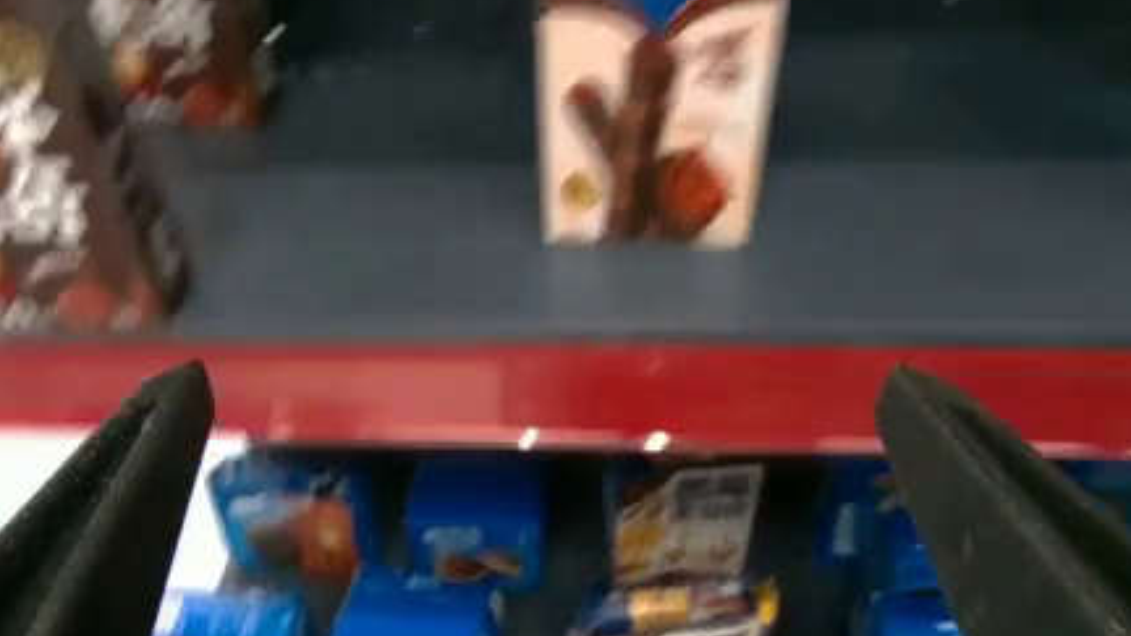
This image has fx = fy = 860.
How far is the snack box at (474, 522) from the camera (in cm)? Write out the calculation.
True span: about 11.3 cm
Opposite edges: (404, 522), (543, 522)
Apparent span = 543 - 404 = 139 px
Distance from the camera = focal length * true span / apparent span = 860 * 11.3 / 139 = 69.9 cm
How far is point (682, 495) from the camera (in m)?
0.630
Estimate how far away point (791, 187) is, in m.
0.395
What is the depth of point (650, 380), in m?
0.330
